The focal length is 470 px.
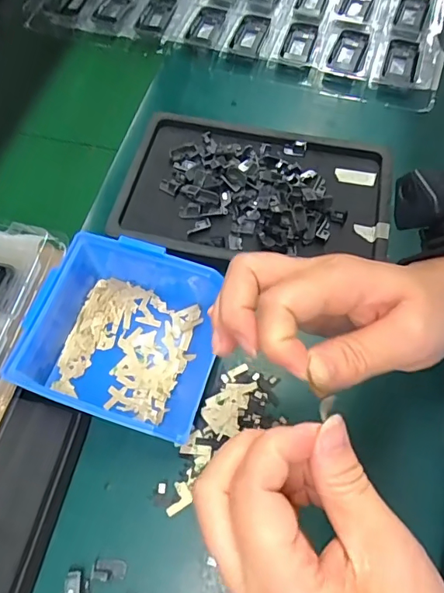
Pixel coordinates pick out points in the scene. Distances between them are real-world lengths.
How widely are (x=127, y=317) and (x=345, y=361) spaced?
23.3cm

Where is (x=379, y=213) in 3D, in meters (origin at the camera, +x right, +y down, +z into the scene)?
(0.146, -0.078, 0.423)

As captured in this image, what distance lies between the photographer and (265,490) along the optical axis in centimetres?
17.4

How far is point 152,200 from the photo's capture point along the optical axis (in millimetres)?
441

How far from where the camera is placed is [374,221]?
421mm

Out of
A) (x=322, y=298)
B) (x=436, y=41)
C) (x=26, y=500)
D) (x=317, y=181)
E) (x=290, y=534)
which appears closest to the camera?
(x=290, y=534)

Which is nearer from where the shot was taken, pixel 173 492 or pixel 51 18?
pixel 173 492

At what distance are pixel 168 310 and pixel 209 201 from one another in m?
0.106

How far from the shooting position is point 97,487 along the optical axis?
361mm

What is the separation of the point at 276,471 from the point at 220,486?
0.077ft

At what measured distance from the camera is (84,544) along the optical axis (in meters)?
0.346

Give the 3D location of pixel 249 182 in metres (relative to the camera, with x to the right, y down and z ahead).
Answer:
(0.026, -0.107, 0.425)

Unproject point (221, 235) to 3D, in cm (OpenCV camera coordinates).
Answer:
(0.0, -5.7, 41.8)

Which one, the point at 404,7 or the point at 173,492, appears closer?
the point at 173,492

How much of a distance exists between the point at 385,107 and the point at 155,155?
0.258m

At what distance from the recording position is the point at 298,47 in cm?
52.5

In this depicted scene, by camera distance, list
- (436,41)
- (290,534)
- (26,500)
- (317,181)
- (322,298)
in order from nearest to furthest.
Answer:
(290,534)
(322,298)
(26,500)
(317,181)
(436,41)

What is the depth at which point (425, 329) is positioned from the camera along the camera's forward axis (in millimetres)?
207

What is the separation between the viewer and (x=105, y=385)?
380mm

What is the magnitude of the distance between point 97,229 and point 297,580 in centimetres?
36.7

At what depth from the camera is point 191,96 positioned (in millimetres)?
517

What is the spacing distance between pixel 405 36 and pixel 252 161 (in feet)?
0.920

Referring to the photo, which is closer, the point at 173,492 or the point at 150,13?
the point at 173,492
